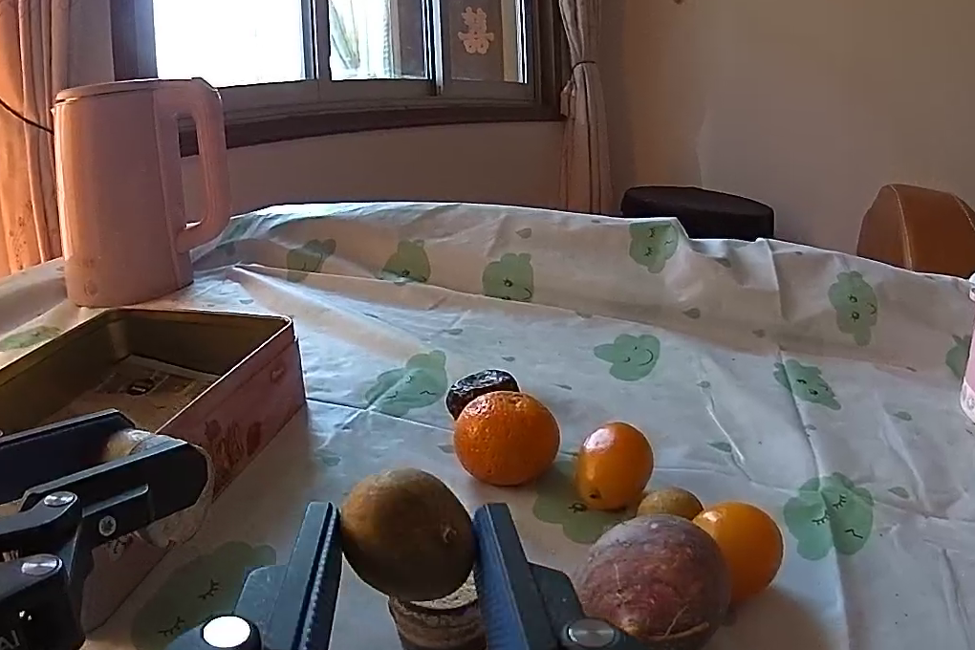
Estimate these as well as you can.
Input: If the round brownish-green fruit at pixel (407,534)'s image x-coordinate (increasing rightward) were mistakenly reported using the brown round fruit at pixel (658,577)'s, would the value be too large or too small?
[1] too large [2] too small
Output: [1]
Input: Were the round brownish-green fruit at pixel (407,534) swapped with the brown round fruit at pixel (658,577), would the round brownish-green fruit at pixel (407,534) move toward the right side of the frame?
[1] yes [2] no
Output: [1]
